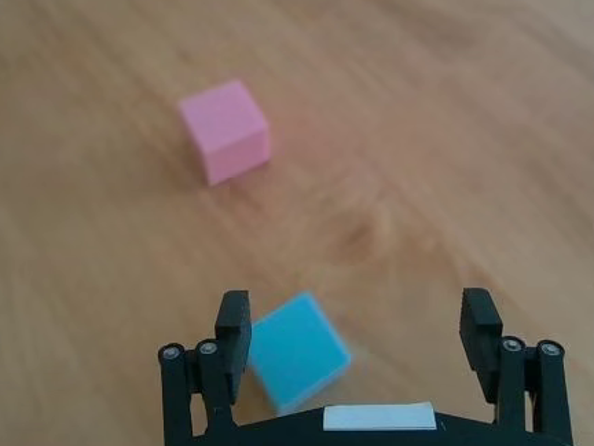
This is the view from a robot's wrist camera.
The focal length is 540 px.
The real-world width of the blue block at (x=297, y=348) is close to 3 centimeters.
The real-world width of the pink block at (x=226, y=130) is close to 3 centimeters.
The vector from the blue block at (x=297, y=348) to the pink block at (x=226, y=130) has a length of 10 centimeters.
